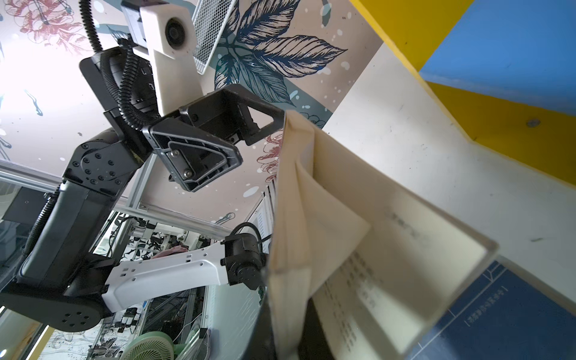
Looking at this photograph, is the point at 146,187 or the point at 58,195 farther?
the point at 146,187

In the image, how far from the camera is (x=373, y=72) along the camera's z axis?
1.532ft

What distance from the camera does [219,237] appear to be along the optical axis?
2.558ft

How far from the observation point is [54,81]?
46.0cm

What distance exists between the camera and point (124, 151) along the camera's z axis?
0.241 meters

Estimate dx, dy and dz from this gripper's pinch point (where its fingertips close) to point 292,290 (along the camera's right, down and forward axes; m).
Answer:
(0.003, -0.018, -0.033)

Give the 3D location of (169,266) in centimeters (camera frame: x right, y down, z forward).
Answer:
(-20.8, 14.9, 36.0)

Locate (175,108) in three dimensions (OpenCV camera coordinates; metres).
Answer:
(-0.112, -0.064, 0.204)

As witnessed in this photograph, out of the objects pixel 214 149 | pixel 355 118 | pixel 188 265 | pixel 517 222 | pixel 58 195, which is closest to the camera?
pixel 214 149

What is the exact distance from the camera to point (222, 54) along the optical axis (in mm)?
492

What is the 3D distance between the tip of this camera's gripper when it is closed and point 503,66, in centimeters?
19.0

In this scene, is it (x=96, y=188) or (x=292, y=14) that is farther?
(x=292, y=14)

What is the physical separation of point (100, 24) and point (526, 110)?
0.721 metres

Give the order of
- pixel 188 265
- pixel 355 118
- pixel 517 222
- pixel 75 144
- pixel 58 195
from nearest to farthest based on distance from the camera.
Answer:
pixel 517 222, pixel 58 195, pixel 188 265, pixel 355 118, pixel 75 144

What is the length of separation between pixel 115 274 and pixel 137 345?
3.302ft

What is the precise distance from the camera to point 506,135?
22.3 centimetres

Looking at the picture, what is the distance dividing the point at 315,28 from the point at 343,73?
5.14 inches

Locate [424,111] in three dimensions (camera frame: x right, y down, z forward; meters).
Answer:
(0.223, -0.099, 0.328)

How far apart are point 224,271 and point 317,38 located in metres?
0.546

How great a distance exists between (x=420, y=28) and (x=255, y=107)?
15.6 centimetres

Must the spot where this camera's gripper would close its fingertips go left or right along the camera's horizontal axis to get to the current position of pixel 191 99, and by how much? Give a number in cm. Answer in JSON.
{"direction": "left", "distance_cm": 10.0}

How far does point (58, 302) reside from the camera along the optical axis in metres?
0.285

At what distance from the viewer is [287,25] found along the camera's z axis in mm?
488

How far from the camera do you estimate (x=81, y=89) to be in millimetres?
477

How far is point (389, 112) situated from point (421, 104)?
56 millimetres

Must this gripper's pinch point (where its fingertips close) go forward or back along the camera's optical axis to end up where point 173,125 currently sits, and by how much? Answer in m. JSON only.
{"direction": "forward", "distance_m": 0.075}

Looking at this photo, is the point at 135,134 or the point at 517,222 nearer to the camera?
the point at 517,222
